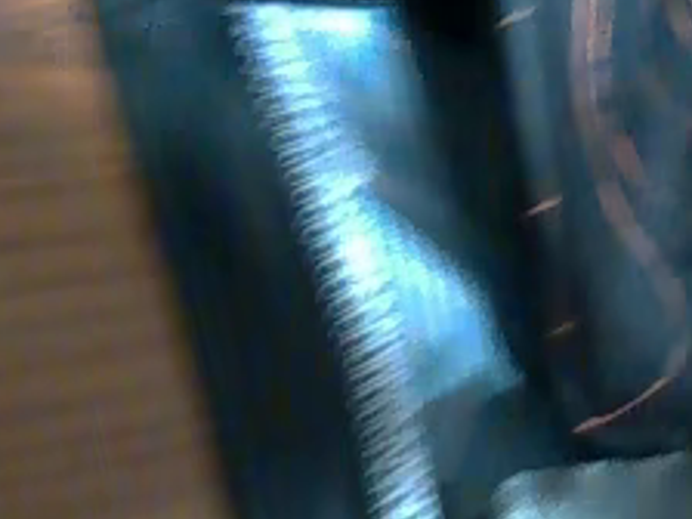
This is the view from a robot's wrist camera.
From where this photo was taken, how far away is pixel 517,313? 12.5 cm.
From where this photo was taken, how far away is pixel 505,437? 12.2 cm.
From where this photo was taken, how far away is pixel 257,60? 11.6 cm.
